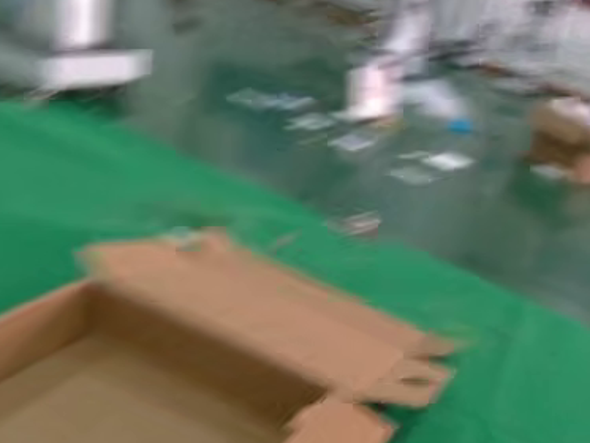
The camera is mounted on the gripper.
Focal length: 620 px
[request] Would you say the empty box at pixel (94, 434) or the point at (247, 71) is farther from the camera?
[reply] The point at (247, 71).
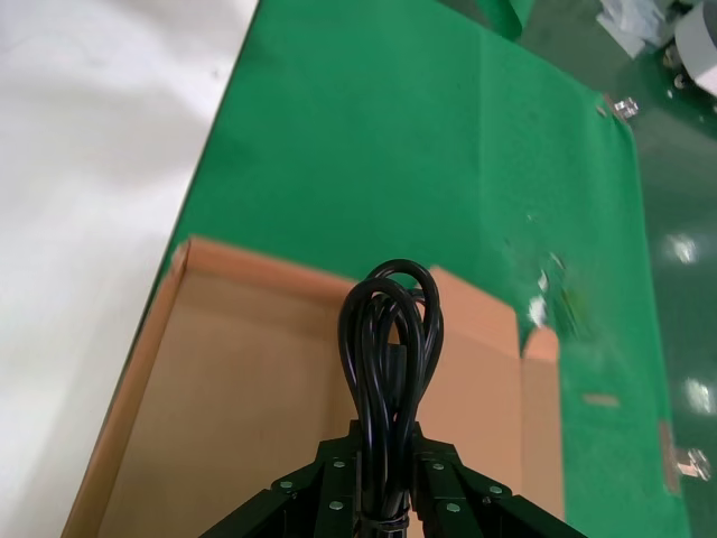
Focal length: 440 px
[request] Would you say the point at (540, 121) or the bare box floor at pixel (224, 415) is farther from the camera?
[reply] The point at (540, 121).
